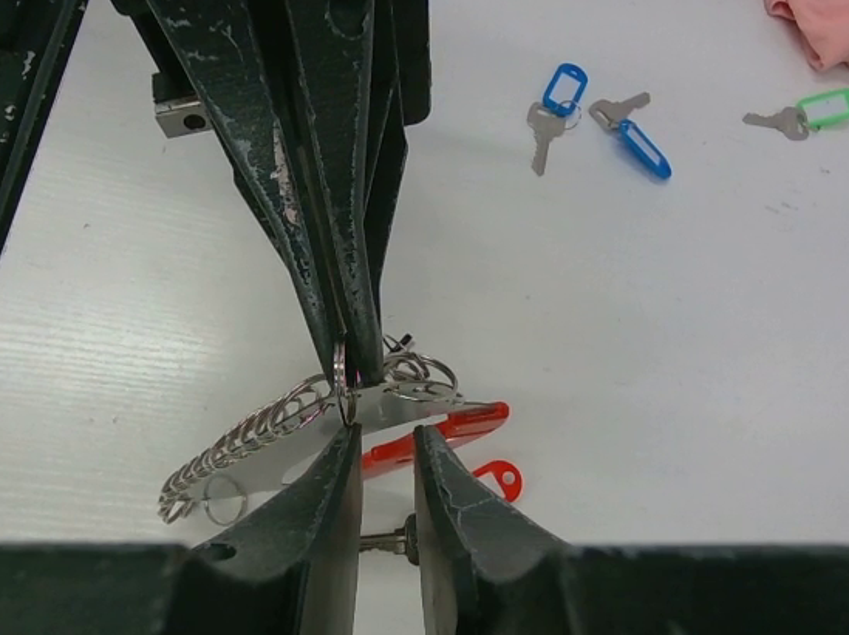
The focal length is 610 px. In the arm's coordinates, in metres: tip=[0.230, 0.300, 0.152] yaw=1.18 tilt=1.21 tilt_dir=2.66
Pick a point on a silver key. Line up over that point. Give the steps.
Silver key: pixel (789, 119)
Where the gripper would land: (317, 495)
Error right in the picture ~ 0.327 m
Error up in the picture ~ 0.272 m
Picture right, in the arm's axes = (cos(yaw), sin(yaw)) = (cos(1.18), sin(1.18)) = (0.381, 0.925)
Picture up, in the arm's axes = (-sin(yaw), cos(yaw)) = (-0.925, 0.381)
Move = error right * picture right + error up * picture up = 0.327 * (0.381, 0.925) + 0.272 * (-0.925, 0.381) = (-0.127, 0.406) m
New position = tip + move = (0.230, 0.300) + (-0.127, 0.406) = (0.103, 0.706) m
Length of the move = sqrt((-0.127)**2 + 0.406**2) = 0.425 m
Lined up before moving (within 0.02 m)? 0.425 >= 0.02, so no
